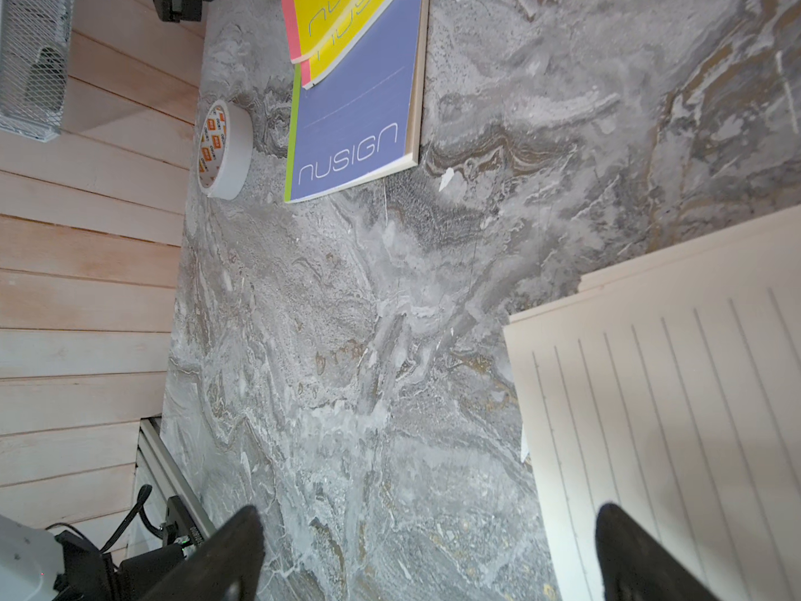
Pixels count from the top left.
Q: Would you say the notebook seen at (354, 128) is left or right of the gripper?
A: Left
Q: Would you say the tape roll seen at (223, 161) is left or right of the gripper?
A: Left
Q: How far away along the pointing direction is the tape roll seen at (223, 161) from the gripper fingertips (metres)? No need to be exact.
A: 0.34 metres
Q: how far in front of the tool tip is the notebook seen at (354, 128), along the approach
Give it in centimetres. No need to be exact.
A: 22 centimetres
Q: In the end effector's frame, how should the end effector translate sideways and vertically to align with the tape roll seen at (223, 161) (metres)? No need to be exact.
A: Left: 0.21 metres; up: 0.05 metres
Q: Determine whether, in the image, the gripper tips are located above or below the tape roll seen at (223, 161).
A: Below
